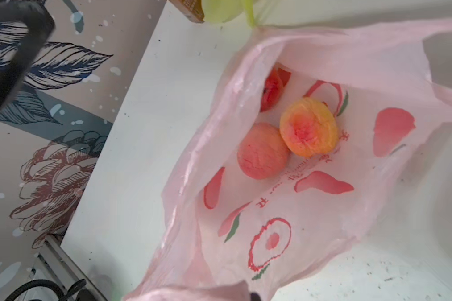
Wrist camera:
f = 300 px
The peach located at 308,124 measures 0.062 m across.
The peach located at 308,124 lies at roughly 0.344 m from the camera.
